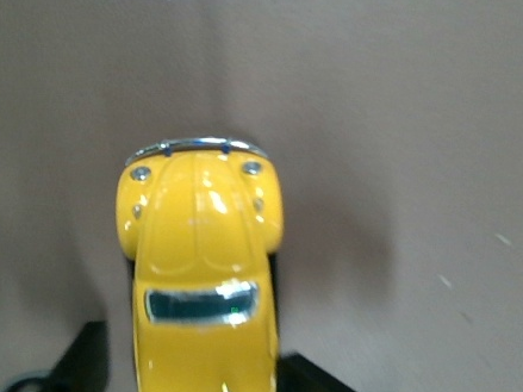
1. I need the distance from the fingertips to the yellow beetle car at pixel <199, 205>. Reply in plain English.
About 70 millimeters from the yellow beetle car at pixel <199, 205>.
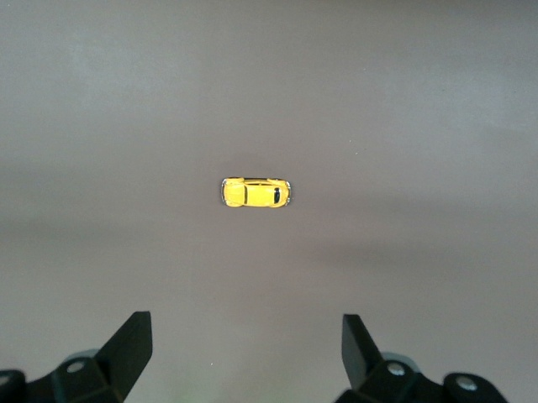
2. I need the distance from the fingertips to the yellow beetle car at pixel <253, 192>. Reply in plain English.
About 354 millimeters from the yellow beetle car at pixel <253, 192>.
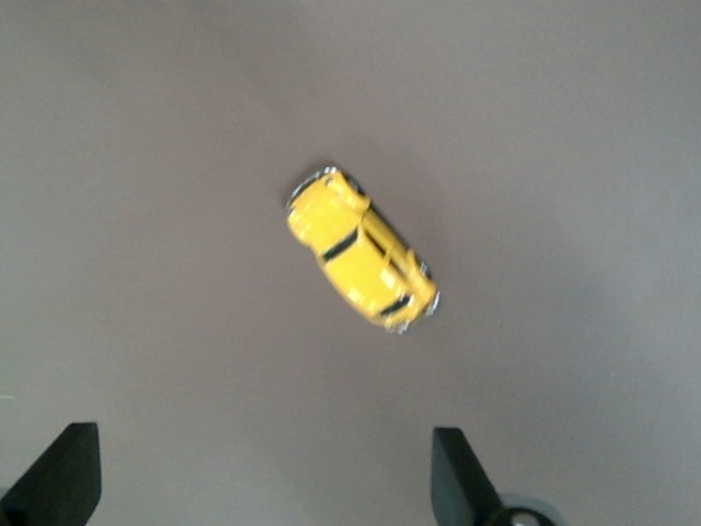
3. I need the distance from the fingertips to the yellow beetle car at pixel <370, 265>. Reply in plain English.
About 173 millimeters from the yellow beetle car at pixel <370, 265>.
